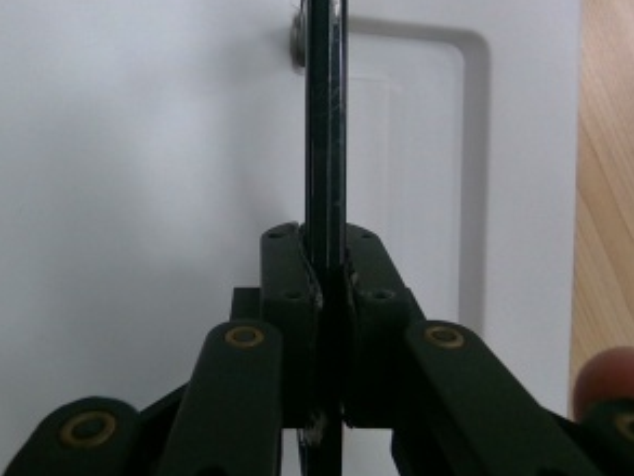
Depth estimate for the thin dark upright handle at (x=323, y=117), please. I need it in inches. about 3.4 inches
What is the Euclidean distance between pixel (x=260, y=70) and the thin dark upright handle at (x=323, y=117) (inches)? about 2.9 inches
Let me check the distance from pixel (x=221, y=197) to pixel (x=593, y=146). I need it in inches. about 5.7 inches
What's the distance to pixel (x=593, y=146) from the camera position (inches)? about 7.4 inches
